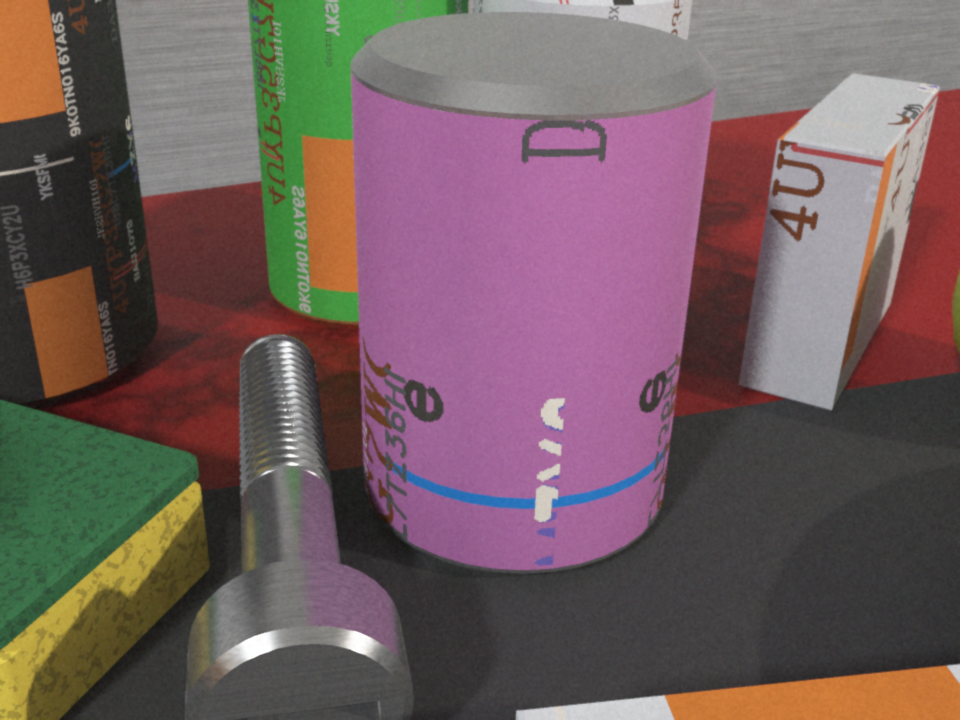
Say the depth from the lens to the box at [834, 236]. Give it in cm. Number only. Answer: 28.7
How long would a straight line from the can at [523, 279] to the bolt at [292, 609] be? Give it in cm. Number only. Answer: 7.3
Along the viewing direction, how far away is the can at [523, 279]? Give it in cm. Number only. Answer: 20.3
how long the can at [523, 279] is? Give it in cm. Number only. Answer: 12.5
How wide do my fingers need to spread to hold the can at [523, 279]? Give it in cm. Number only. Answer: 7.0
